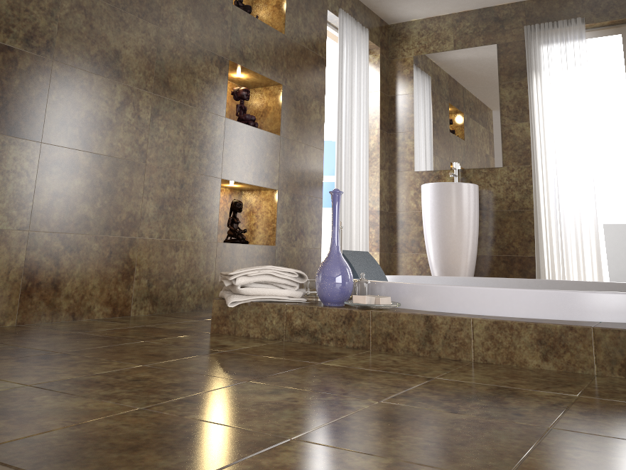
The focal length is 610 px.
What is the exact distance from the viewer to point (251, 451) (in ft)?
3.27

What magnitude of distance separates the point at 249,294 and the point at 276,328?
16 cm

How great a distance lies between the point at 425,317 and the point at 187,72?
6.42ft

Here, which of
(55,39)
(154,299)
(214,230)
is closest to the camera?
(55,39)

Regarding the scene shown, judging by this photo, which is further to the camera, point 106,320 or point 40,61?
point 106,320

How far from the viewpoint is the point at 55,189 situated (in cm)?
258

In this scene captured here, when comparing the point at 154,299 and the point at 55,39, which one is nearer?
the point at 55,39

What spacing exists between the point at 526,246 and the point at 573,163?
74cm

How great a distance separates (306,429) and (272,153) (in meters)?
2.97

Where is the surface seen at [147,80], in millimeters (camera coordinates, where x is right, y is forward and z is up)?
(-832, 2994, 762)

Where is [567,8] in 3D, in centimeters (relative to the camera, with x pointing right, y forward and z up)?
(211, 482, 185)

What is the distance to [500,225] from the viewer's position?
16.6 feet

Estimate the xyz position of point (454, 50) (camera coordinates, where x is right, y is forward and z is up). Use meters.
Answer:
(1.27, 5.29, 1.62)

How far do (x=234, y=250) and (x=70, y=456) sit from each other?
8.88ft

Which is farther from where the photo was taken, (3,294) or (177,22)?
(177,22)

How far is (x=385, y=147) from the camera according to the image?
217 inches

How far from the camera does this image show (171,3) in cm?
311

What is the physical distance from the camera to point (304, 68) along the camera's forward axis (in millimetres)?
4296

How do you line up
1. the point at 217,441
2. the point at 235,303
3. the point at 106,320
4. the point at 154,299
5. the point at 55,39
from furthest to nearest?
the point at 154,299 > the point at 106,320 > the point at 55,39 > the point at 235,303 > the point at 217,441

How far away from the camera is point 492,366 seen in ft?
6.09

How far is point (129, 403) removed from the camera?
4.18ft

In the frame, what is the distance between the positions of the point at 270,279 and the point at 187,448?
1.36 meters

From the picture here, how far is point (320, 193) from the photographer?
4.51 metres
